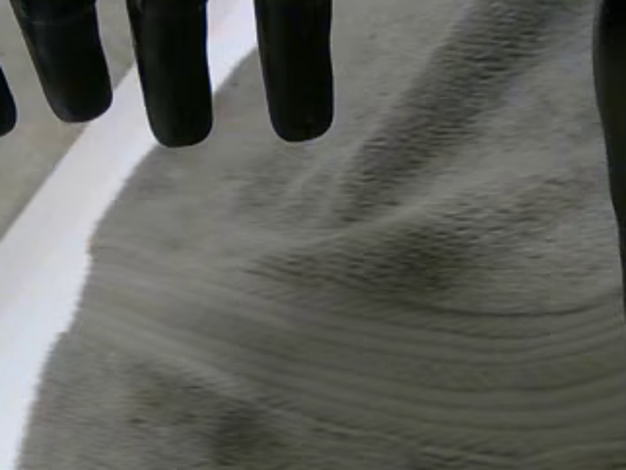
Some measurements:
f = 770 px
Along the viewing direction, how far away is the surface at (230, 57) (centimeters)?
54.2 cm.
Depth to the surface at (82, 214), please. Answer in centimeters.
53.8 cm.
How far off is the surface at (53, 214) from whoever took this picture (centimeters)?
58.4 cm.
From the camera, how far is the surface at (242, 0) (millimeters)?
603 mm.
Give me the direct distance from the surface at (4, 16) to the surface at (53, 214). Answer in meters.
0.180 m.
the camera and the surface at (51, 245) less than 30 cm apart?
No.
